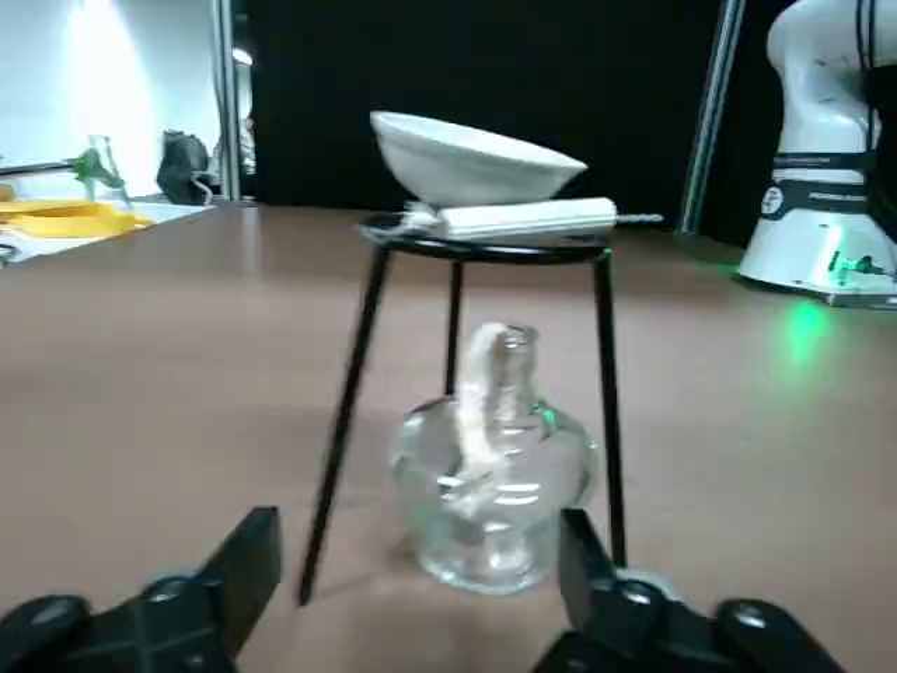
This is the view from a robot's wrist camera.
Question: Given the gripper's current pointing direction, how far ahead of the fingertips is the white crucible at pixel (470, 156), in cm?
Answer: Around 0.8 cm forward.

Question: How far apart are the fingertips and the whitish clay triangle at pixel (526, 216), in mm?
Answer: 91 mm from the fingertips.

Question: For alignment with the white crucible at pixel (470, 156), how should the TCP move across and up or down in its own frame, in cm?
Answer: You'd move 1.3 cm right and 10.3 cm up.

